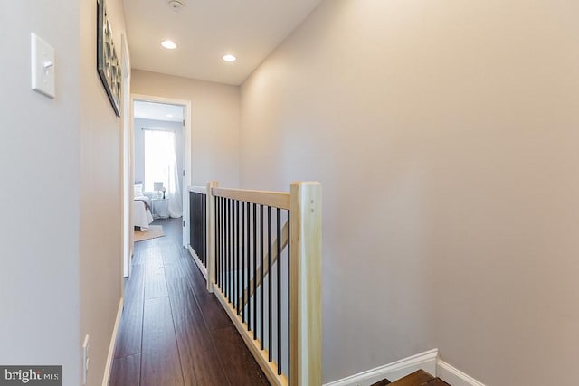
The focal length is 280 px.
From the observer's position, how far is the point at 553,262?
1.02m

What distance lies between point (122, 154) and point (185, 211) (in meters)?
2.04

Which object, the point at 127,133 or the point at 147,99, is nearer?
the point at 127,133

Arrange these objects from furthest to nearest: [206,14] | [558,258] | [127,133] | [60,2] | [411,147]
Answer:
[127,133] → [206,14] → [411,147] → [558,258] → [60,2]

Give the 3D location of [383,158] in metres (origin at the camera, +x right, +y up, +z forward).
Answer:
(0.59, 0.22, 1.75)

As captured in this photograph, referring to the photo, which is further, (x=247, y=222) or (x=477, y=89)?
(x=247, y=222)

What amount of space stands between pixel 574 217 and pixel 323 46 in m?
2.00

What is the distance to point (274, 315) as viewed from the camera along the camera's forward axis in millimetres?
3055

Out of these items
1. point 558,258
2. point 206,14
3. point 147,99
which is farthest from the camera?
point 147,99

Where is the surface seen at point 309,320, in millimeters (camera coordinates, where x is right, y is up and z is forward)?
(77, -480, 1043)

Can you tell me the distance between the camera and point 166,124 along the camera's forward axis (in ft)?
24.7

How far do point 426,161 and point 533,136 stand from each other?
1.52 ft

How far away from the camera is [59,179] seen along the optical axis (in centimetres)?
74

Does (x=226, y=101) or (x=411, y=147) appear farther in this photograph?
(x=226, y=101)

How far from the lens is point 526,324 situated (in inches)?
43.2

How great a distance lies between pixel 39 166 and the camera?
68 cm

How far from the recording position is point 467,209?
130cm

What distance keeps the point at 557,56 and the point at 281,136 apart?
231 centimetres

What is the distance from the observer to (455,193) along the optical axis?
4.41ft

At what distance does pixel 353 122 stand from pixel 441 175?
0.78 metres

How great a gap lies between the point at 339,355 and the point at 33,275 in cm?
208

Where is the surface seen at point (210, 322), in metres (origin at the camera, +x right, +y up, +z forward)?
(-0.53, -0.87, 1.86)

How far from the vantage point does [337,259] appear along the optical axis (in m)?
2.15
